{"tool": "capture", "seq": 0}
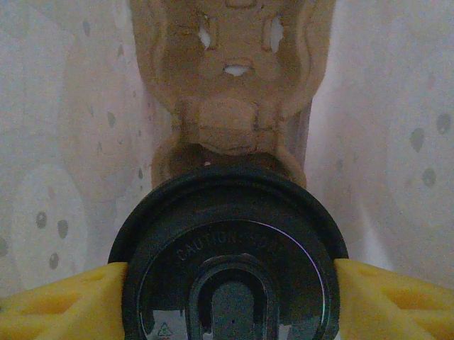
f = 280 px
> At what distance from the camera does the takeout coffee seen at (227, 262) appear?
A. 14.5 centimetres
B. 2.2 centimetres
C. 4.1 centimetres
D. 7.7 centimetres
D
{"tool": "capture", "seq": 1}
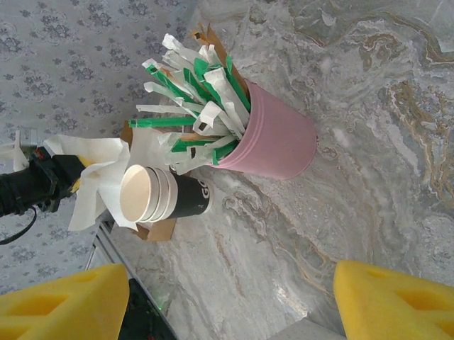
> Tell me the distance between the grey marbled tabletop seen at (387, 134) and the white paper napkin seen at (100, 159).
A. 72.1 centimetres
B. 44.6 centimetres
B
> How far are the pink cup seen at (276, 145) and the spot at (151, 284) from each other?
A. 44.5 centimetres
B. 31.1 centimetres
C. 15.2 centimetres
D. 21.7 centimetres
A
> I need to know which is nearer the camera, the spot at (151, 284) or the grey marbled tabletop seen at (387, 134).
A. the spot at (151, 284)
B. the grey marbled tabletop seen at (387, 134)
B
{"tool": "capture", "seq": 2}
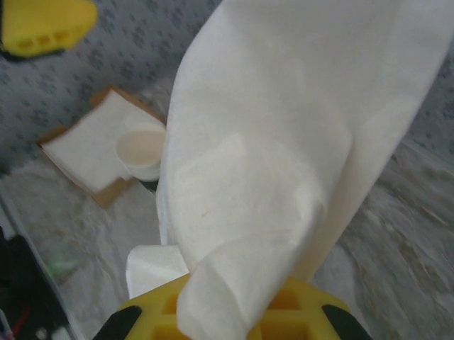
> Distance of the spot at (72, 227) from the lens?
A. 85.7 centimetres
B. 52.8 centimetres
B
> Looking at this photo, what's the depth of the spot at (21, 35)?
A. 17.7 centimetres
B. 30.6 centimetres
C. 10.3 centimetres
A
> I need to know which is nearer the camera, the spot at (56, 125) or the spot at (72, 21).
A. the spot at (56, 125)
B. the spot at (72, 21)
B
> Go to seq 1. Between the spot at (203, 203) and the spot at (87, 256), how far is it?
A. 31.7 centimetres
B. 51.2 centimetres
B
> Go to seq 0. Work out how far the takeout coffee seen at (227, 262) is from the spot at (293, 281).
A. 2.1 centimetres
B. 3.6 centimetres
A
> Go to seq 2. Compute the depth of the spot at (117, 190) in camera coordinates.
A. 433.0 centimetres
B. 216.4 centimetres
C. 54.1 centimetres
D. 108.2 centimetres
C
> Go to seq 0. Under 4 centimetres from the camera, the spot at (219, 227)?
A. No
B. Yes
A
